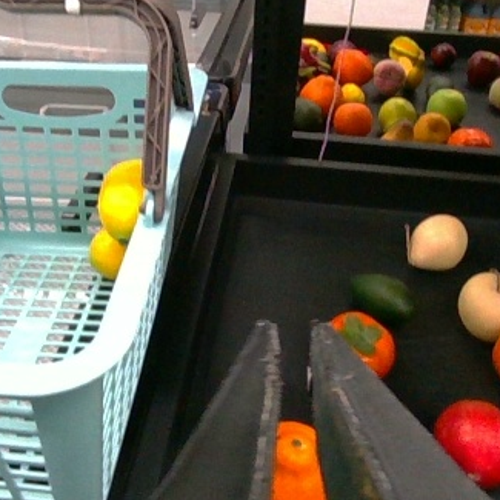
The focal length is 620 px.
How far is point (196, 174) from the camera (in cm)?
76.7
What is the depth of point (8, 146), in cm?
57.6
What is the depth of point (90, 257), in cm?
56.0
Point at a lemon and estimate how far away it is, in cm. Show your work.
Location: (120, 199)
Opposite edges: (112, 235), (123, 184)
Size in the image = √((123 − 112)² + (235 − 184)²) = 52 px
True size ≈ 4.4 cm
Depth = focal length × true size ÷ size in the image = 620 × 4.4 ÷ 52 = 52.5 cm
